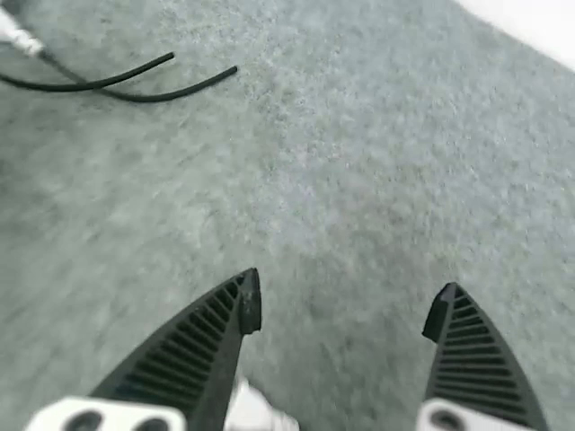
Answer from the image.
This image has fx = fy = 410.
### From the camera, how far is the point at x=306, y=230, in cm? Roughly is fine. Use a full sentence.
The z-distance from the camera to the point at x=306, y=230 is 25 centimeters.

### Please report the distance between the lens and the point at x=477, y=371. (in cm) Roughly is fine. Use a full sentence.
Along the camera's viewing axis, the point at x=477, y=371 is 9 centimeters out.

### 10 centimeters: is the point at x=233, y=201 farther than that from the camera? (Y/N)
Y

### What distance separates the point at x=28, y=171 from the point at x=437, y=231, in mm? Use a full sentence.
The point at x=28, y=171 and the point at x=437, y=231 sit about 250 millimeters from each other.

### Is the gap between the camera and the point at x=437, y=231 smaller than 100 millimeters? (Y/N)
N

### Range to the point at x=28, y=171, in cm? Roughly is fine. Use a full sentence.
The z-distance from the camera to the point at x=28, y=171 is 22 centimeters.

